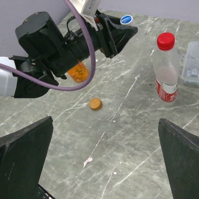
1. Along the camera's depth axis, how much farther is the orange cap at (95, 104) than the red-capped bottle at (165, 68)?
The gap is 20.0 cm.
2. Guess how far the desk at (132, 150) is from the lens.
Maybe 47.1 cm.
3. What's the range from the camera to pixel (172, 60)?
That's 34.7 cm.
